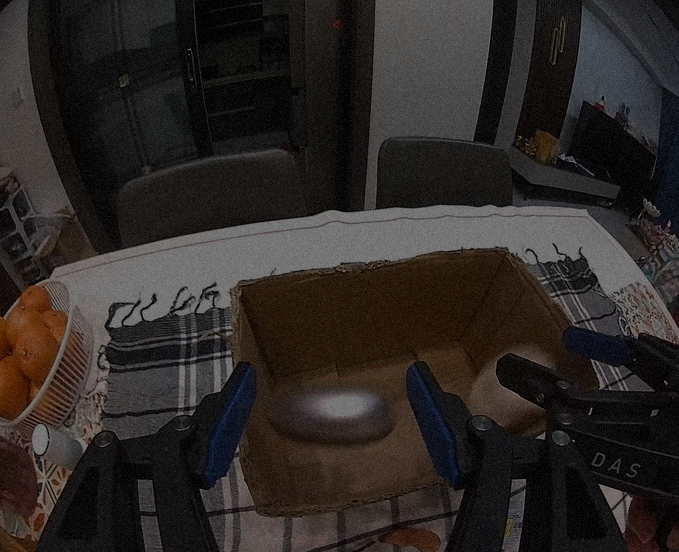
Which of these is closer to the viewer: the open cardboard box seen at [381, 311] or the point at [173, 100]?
The open cardboard box seen at [381, 311]
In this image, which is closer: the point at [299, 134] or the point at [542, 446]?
The point at [542, 446]
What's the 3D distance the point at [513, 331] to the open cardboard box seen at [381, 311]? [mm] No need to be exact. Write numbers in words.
One hundred thirty millimetres
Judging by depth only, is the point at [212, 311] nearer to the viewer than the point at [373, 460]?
Nope
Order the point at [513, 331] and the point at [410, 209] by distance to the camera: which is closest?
The point at [513, 331]
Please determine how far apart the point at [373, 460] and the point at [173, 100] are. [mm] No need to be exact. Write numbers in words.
One thousand four hundred fifty-three millimetres
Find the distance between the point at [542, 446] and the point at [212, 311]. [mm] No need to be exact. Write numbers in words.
Three hundred seventy-eight millimetres
